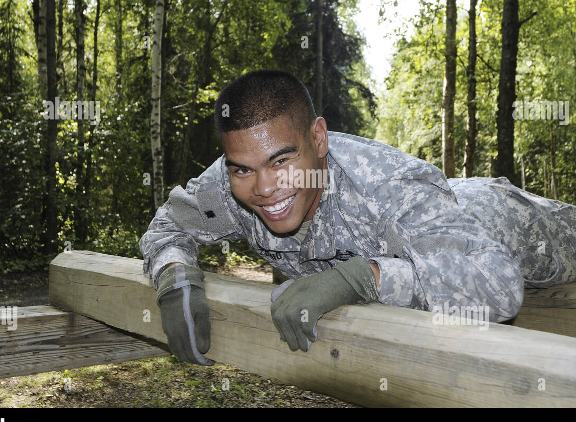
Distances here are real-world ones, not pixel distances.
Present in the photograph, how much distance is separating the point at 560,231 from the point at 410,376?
5.65 feet

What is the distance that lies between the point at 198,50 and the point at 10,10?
5283mm

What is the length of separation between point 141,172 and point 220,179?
11.5 m

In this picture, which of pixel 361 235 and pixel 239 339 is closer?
pixel 239 339

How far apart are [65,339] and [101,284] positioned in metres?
0.30

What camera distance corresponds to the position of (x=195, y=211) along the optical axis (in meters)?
2.56

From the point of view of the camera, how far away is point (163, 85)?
15.7m

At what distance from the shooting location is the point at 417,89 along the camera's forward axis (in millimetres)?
16380

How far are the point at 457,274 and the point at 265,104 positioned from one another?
925mm

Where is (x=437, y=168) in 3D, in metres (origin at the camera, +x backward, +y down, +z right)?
(-1.95, -0.16, 0.55)

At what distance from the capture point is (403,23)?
14940 mm

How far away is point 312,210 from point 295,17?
17423mm

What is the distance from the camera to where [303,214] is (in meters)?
2.08

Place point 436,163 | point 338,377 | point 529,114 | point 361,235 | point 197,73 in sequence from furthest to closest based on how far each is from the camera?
point 436,163
point 529,114
point 197,73
point 361,235
point 338,377

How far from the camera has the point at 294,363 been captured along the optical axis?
1.55 m

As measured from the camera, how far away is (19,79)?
13.4 m

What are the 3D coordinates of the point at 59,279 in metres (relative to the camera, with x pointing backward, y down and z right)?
(-2.69, 0.34, -1.12)

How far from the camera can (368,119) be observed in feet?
132

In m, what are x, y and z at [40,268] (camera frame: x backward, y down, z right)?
(-9.33, 0.97, -4.21)

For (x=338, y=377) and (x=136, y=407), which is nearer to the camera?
(x=338, y=377)

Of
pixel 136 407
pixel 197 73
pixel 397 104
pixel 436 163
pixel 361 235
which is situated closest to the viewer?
pixel 361 235

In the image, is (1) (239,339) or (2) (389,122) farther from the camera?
(2) (389,122)

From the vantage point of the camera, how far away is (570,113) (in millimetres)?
27580
